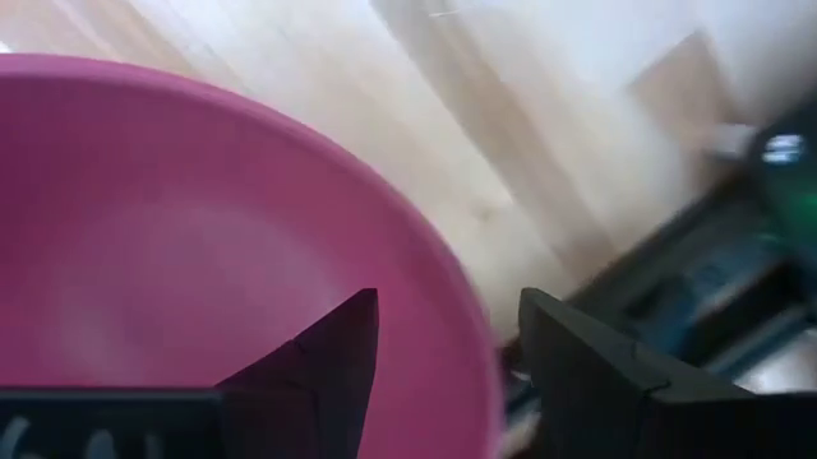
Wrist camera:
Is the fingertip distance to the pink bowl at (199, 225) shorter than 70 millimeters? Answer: no
